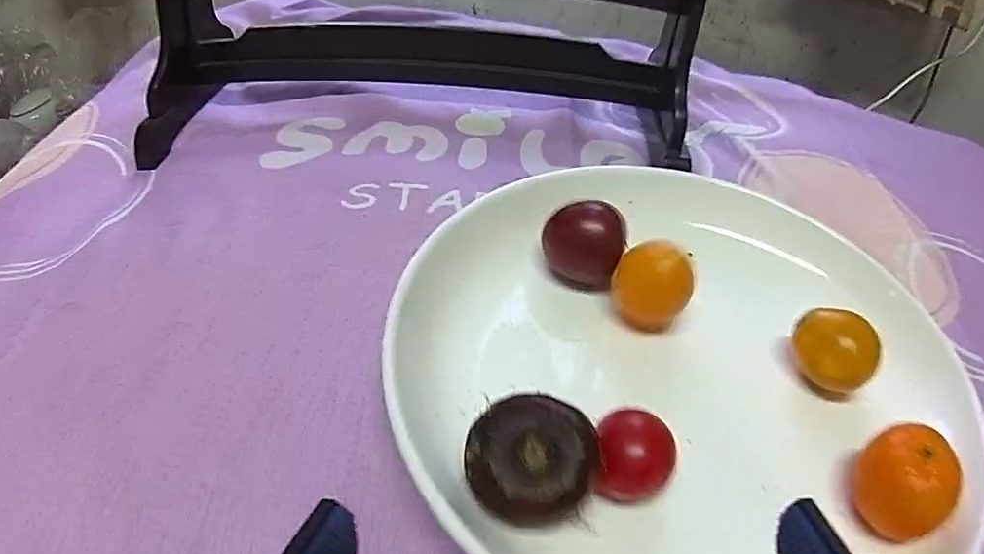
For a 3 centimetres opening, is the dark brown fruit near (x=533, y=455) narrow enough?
No

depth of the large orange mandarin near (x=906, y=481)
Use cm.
18.7

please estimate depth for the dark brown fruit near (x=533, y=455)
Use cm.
18.5

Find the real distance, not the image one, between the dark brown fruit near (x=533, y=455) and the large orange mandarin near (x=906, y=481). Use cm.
13.3

